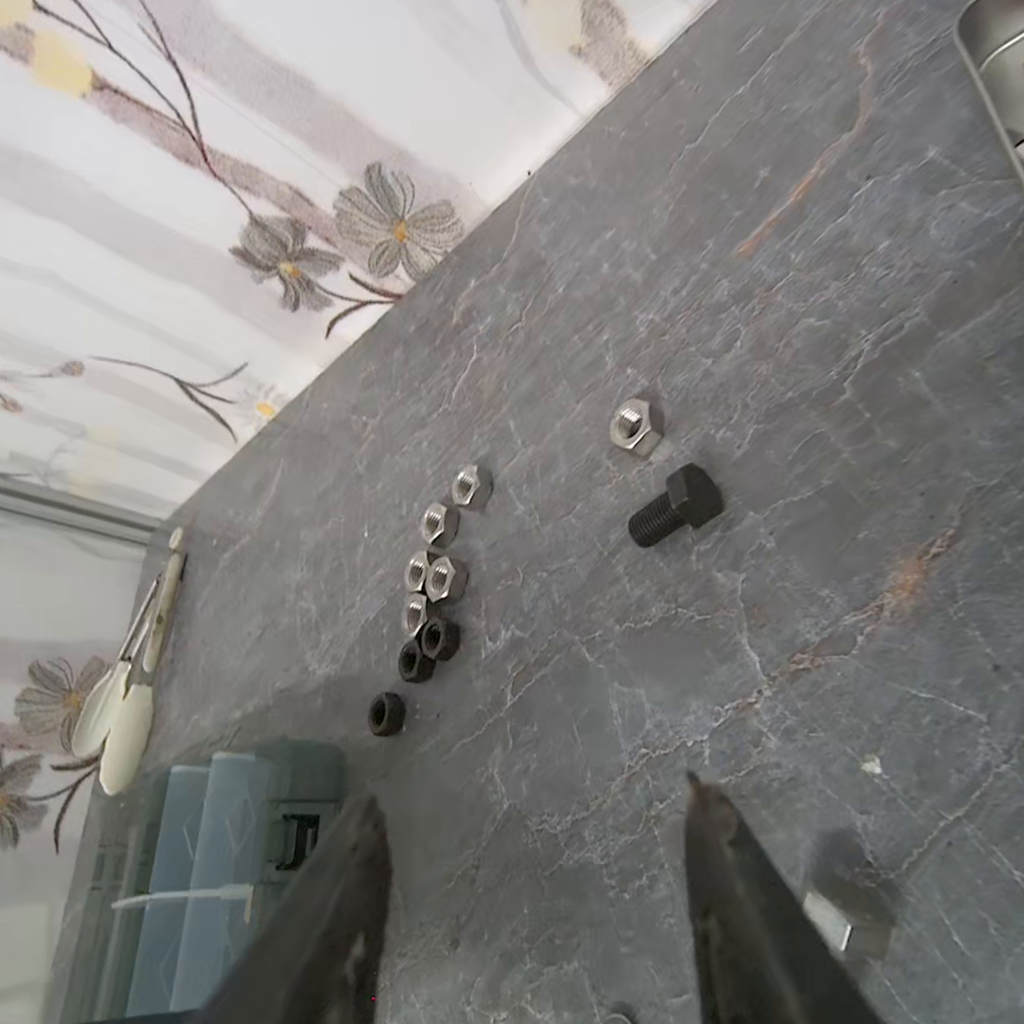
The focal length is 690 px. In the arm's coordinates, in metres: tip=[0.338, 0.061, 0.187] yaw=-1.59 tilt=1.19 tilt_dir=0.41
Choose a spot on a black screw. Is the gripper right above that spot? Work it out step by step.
Black screw: pixel (692, 502)
Where the gripper would land: (963, 854)
Error right in the picture ≈ -0.058 m
Error up in the picture ≈ 0.120 m
Picture right, in the arm's axes = (cos(yaw), sin(yaw)) = (cos(-1.59), sin(-1.59)) = (-0.019, -1.000)
Picture up, in the arm's axes = (-sin(yaw), cos(yaw)) = (1.000, -0.019)
Move = error right × picture right + error up × picture up = -0.058 × (-0.019, -1.000) + 0.120 × (1.000, -0.019) = (0.121, 0.056) m
Target = tip + move = (0.338, 0.061) + (0.121, 0.056) = (0.459, 0.117) m
Length of the move = √(0.121² + 0.056²) = 0.133 m
Lined up (within 0.02 m)? 0.133 ≥ 0.02, so no
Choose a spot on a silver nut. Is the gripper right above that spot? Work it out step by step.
Silver nut: pixel (639, 426)
Where the gripper would land: (963, 854)
Error right in the picture ≈ -0.091 m
Error up in the picture ≈ 0.176 m
Picture right, in the arm's axes = (cos(yaw), sin(yaw)) = (cos(-1.59), sin(-1.59)) = (-0.019, -1.000)
Picture up, in the arm's axes = (-sin(yaw), cos(yaw)) = (1.000, -0.019)
Move = error right × picture right + error up × picture up = -0.091 × (-0.019, -1.000) + 0.176 × (1.000, -0.019) = (0.178, 0.088) m
Target = tip + move = (0.338, 0.061) + (0.178, 0.088) = (0.516, 0.149) m
Length of the move = √(0.178² + 0.088²) = 0.199 m
Lined up (within 0.02 m)? 0.199 ≥ 0.02, so no
